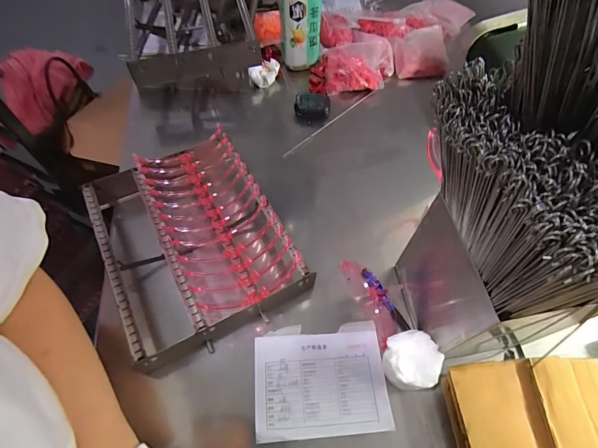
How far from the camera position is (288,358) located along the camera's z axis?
0.480 m

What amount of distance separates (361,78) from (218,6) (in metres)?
0.460

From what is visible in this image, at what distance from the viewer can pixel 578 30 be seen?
242 mm

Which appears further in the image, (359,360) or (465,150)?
(359,360)

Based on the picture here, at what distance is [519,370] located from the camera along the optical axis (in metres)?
0.457

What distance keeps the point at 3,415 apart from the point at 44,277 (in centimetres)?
21.4

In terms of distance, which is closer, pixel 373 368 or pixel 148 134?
pixel 373 368

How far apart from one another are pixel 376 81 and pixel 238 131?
12.89 inches

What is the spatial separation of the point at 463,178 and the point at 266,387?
0.355 metres

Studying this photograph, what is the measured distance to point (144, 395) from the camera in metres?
0.498

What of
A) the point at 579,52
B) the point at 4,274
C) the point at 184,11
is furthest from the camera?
the point at 184,11

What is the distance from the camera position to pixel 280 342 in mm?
490

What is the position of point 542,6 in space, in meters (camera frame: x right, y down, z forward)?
(0.168, -0.150, 0.239)

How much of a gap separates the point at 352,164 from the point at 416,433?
582mm

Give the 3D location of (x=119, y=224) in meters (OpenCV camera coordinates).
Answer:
(-0.342, 0.002, 0.664)

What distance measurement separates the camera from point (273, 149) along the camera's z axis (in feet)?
2.525

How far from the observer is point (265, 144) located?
2.520 feet

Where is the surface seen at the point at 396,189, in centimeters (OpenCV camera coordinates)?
(19.3, -6.8, 68.2)

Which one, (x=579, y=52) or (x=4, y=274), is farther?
(x=4, y=274)

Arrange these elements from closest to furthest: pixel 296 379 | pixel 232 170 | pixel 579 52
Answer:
1. pixel 579 52
2. pixel 296 379
3. pixel 232 170

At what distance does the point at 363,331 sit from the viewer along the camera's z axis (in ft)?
1.646

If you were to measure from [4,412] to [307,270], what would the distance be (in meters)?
0.341

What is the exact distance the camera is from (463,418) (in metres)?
0.422
